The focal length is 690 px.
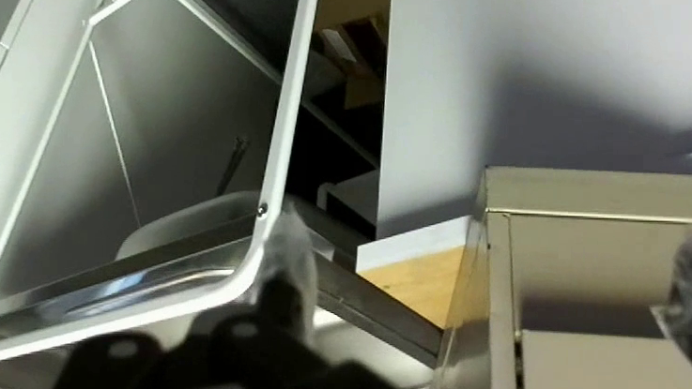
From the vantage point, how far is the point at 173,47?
129.5cm

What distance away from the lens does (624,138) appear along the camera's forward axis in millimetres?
531

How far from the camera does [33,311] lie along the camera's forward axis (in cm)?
77.4

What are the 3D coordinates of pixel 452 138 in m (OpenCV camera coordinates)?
(0.098, -0.052, 0.639)

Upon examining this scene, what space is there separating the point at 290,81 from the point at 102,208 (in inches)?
22.06

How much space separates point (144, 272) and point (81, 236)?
43.2 cm

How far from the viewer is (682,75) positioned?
1.743 ft

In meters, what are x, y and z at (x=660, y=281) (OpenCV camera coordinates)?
(0.193, 0.054, 0.421)

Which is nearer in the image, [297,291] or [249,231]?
[297,291]

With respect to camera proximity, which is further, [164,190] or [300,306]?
[164,190]

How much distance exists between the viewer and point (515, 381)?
15.14 inches

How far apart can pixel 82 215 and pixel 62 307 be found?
13.81 inches

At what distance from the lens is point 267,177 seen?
1.979ft

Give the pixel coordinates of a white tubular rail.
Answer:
[295, 58]

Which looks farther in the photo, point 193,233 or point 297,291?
point 193,233

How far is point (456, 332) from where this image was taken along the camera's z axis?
1.930 ft

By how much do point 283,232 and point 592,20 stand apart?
1.084 feet

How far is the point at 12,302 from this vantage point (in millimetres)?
833
